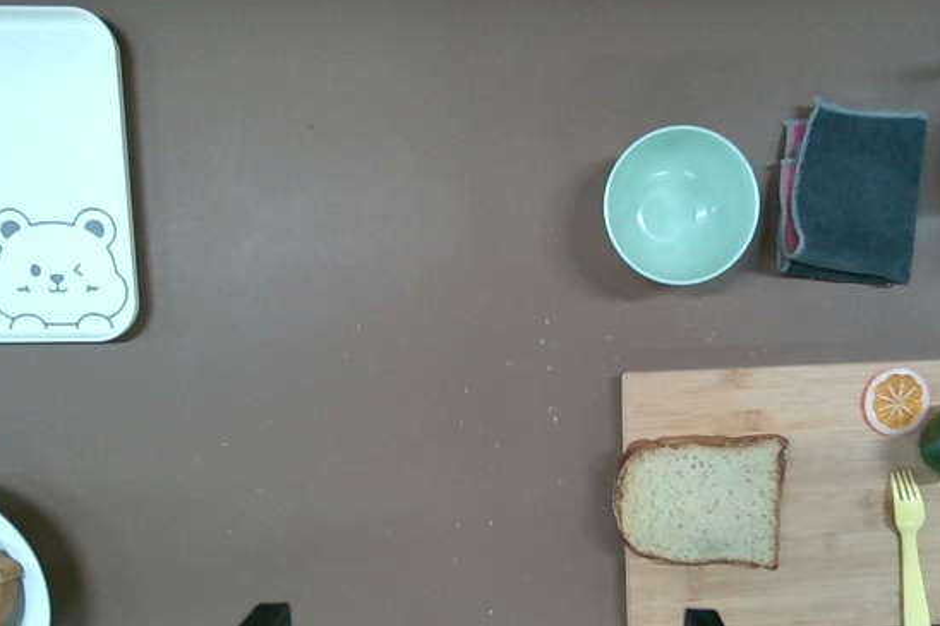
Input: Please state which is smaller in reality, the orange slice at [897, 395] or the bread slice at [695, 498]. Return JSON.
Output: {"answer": "orange slice"}
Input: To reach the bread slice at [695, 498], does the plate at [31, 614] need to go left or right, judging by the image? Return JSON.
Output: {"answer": "right"}
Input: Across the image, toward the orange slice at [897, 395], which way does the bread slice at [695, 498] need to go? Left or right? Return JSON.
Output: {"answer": "right"}
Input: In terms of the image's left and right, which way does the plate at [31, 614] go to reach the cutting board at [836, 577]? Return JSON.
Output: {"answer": "right"}
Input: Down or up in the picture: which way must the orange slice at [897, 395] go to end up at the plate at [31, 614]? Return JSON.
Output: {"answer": "down"}
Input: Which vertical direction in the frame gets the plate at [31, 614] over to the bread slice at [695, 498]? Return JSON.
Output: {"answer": "up"}
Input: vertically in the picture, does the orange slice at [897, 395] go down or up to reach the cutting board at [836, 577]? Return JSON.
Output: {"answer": "down"}
